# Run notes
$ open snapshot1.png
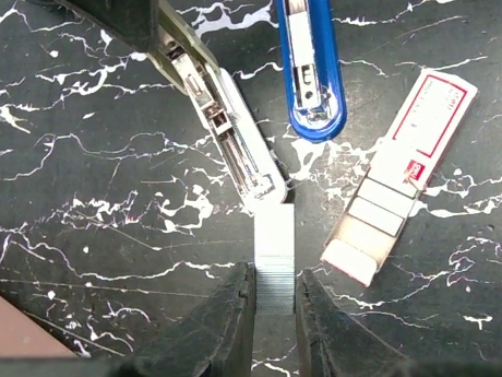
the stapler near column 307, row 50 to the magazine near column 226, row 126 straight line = 6.9cm
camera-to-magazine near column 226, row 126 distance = 30.6cm
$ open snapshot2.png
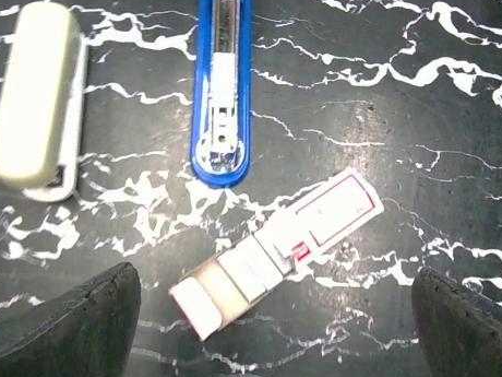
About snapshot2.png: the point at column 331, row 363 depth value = 28.6cm
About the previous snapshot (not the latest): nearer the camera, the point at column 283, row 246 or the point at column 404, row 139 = the point at column 283, row 246
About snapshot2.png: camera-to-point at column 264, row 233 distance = 28.5cm
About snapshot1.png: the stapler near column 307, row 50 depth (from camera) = 28.9cm
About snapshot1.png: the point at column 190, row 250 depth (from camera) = 34.0cm
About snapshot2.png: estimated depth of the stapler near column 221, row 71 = 28.0cm
